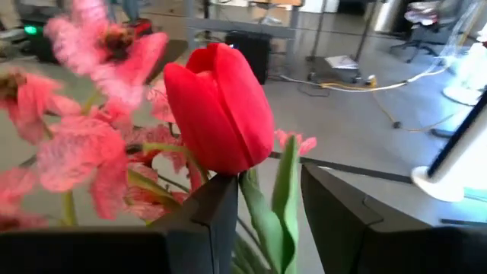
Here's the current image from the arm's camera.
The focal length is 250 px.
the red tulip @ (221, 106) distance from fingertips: 0.039m
